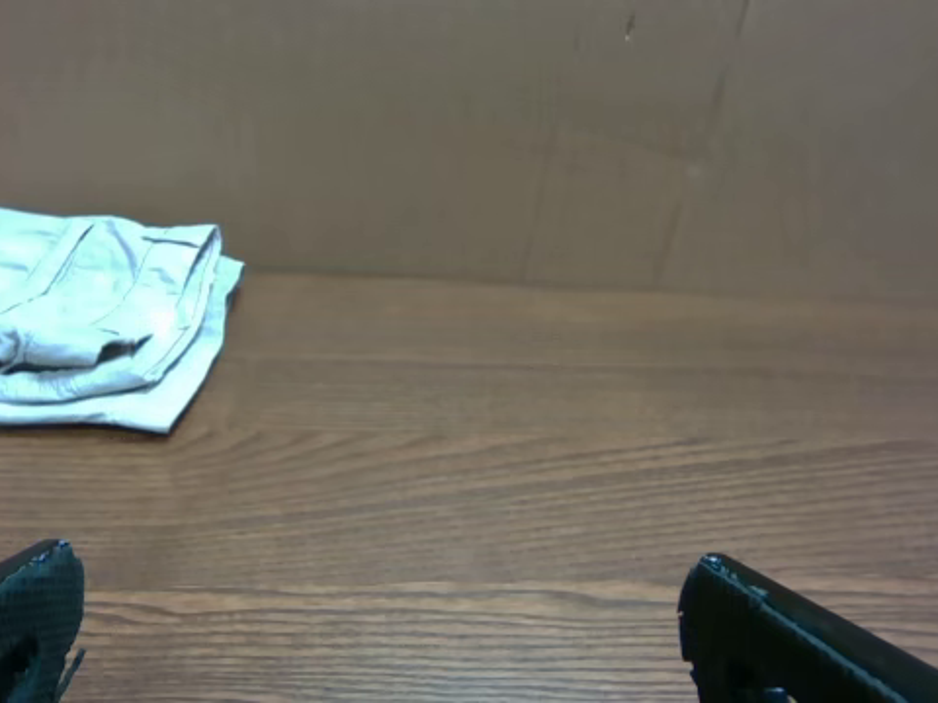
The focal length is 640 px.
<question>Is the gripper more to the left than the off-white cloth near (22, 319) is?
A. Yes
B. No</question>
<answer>B.</answer>
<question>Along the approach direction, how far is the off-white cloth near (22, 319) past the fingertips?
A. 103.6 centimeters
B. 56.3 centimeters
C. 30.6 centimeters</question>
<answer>C.</answer>
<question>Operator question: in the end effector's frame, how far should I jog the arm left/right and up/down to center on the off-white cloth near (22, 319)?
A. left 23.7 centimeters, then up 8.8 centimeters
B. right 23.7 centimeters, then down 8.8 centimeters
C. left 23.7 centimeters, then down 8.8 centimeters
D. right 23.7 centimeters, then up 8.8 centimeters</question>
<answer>C.</answer>
